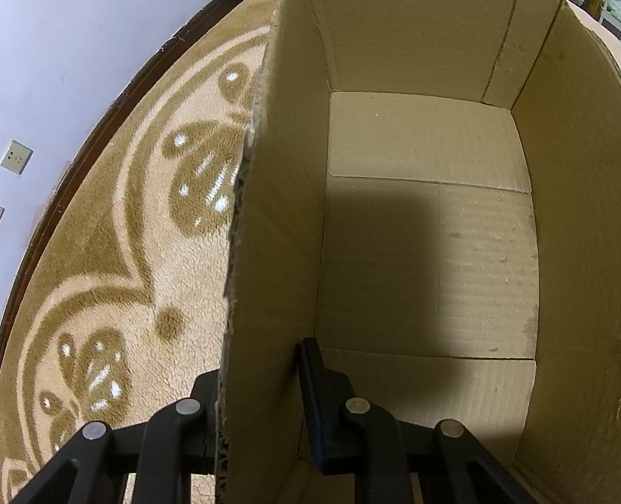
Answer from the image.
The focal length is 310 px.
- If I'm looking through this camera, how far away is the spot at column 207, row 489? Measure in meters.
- The spot at column 207, row 489 sits about 0.147 meters away.
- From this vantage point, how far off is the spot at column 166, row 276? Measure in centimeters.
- Roughly 19.5 centimeters from the viewpoint.
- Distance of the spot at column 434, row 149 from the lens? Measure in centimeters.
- About 17.3 centimeters from the camera.
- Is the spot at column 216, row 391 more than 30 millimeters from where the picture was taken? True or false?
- true
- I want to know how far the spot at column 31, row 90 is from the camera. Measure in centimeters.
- The camera is 50.6 centimeters from the spot at column 31, row 90.
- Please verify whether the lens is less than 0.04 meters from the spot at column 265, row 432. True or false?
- false
